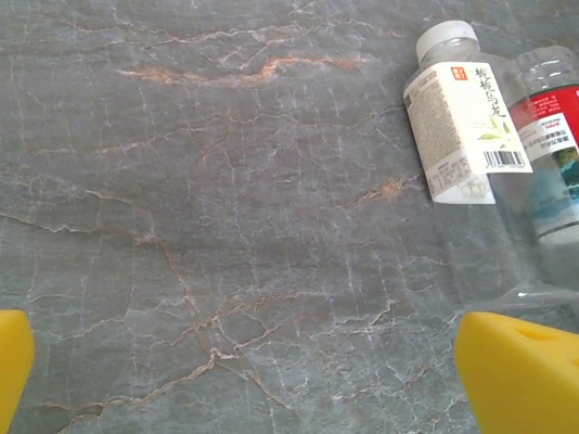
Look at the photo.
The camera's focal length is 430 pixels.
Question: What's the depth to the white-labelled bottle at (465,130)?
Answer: 0.254 m.

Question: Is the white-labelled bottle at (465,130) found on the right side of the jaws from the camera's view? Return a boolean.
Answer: True

